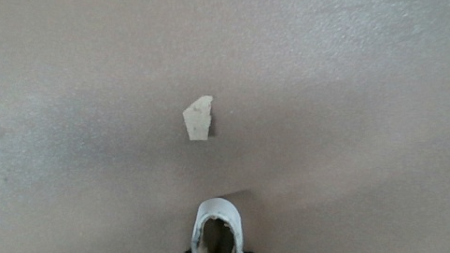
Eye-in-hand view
**How far does the camera sit from the small pale scrap? A rough figure will do.**
14 cm.

**how wide would u say the small pale scrap is
A rough figure will do.**
1 cm.

